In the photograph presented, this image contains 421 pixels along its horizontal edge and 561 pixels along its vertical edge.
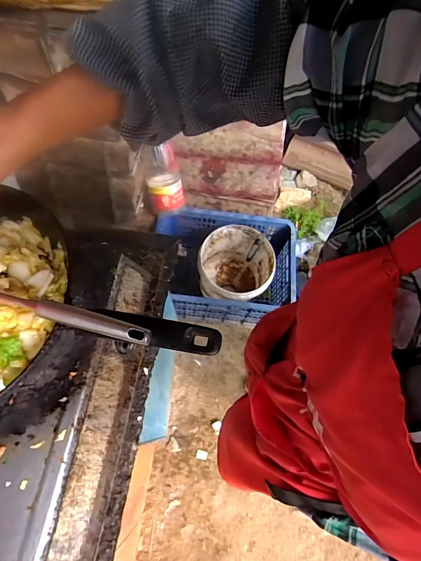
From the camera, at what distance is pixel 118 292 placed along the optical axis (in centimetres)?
60.5

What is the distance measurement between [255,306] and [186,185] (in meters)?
0.48

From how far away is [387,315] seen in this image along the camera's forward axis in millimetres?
241

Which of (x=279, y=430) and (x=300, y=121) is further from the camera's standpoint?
(x=279, y=430)

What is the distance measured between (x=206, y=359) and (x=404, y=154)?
1205 millimetres

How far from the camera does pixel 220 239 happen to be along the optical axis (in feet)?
4.24

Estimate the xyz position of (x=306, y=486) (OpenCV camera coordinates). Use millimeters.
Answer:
(119, 256, 440)

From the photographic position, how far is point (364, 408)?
10.25 inches

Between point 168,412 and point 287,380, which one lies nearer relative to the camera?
point 287,380

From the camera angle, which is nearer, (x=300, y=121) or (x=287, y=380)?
(x=300, y=121)

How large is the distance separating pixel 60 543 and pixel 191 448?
814 millimetres

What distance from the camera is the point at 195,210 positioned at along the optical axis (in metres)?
1.27

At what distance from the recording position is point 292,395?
460mm

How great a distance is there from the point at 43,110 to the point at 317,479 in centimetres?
48.2

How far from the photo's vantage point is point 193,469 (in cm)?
121.9

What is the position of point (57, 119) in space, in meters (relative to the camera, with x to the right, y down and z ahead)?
(-0.120, -0.127, 0.275)

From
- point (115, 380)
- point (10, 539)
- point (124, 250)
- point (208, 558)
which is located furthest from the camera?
point (208, 558)

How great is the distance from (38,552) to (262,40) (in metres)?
0.61

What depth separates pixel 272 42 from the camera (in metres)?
0.25

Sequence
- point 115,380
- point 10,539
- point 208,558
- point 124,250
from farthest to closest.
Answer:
point 208,558 > point 124,250 > point 115,380 > point 10,539

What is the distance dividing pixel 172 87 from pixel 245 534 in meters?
1.34

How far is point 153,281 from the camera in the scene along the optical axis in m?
0.71

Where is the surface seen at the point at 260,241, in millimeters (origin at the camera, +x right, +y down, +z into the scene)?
(176, -139, 1251)
